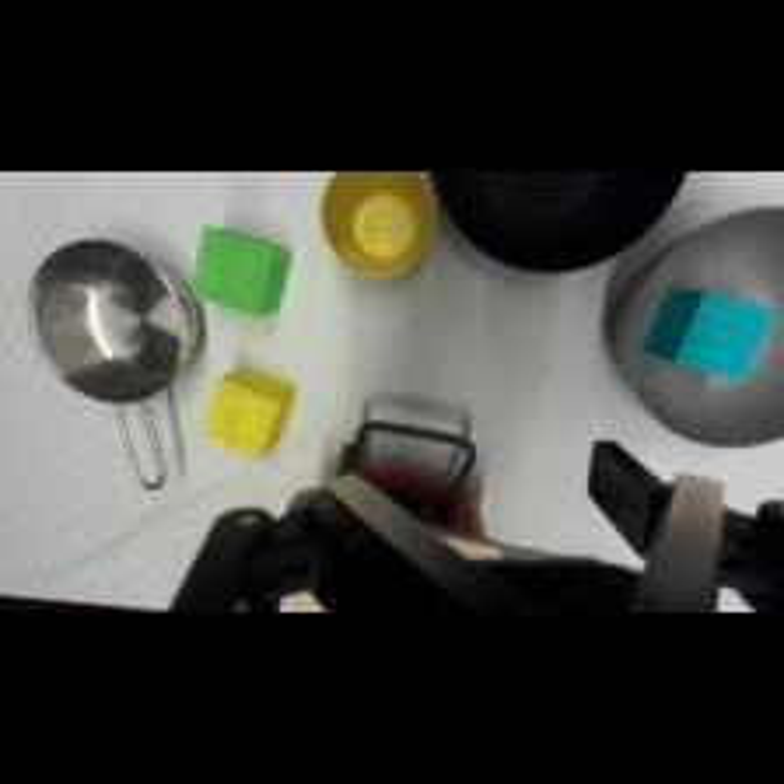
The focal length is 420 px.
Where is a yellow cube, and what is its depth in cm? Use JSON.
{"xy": [250, 411], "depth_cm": 36.4}
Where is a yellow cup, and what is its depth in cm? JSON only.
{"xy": [379, 222], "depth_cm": 36.5}
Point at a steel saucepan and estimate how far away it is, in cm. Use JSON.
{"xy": [110, 327], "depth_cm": 40.1}
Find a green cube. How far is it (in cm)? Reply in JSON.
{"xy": [243, 271], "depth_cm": 33.6}
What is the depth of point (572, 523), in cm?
43.1
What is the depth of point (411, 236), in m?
0.366
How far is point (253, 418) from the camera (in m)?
0.366
